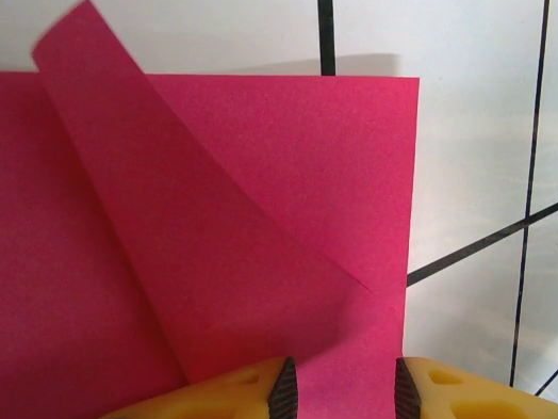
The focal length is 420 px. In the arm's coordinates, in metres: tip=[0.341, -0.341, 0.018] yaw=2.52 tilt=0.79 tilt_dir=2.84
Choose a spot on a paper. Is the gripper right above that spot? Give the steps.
Paper: pixel (253, 195)
Spot straight below the gripper: (323, 362)
Offset right in the picture ≈ -0.015 m
Offset up in the picture ≈ 0.042 m
Picture right, in the arm's axes = (cos(yaw), sin(yaw)) = (cos(2.52), sin(2.52)) = (-0.813, 0.582)
Picture up, in the arm's axes = (-sin(yaw), cos(yaw)) = (-0.582, -0.813)
Move = offset right × picture right + offset up × picture up = -0.015 × (-0.813, 0.582) + 0.042 × (-0.582, -0.813) = (-0.012, -0.043) m
Target = tip + move = (0.341, -0.341) + (-0.012, -0.043) = (0.329, -0.384) m
Length of the move = √((-0.012)² + (-0.043)²) = 0.045 m
Lined up (within 0.02 m)? 0.045 ≥ 0.02, so no
